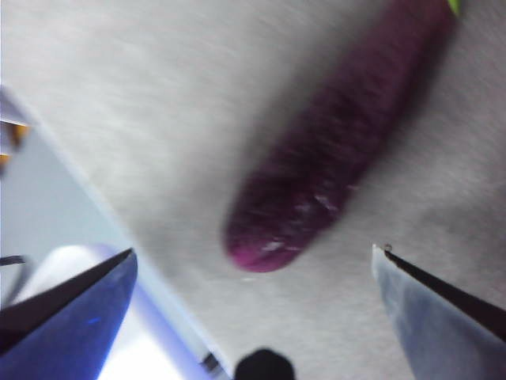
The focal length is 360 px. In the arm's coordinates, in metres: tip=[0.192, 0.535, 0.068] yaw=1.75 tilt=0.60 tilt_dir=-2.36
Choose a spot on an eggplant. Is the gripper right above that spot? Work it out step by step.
Eggplant: at (294, 195)
Where the gripper would land: (275, 254)
Offset right in the picture ≈ 0.011 m
Offset up in the picture ≈ 0.025 m
Picture right, in the arm's axes = (cos(yaw), sin(yaw)) = (cos(1.75), sin(1.75)) = (-0.178, 0.984)
Picture up, in the arm's axes = (-sin(yaw), cos(yaw)) = (-0.984, -0.178)
Move = offset right × picture right + offset up × picture up = 0.011 × (-0.178, 0.984) + 0.025 × (-0.984, -0.178) = (-0.027, 0.006) m
New position = tip + move = (0.192, 0.535) + (-0.027, 0.006) = (0.165, 0.541) m
Distance to move = √((-0.027)² + 0.006²) = 0.028 m
Lined up (within 0.02 m)? 0.028 ≥ 0.02, so no
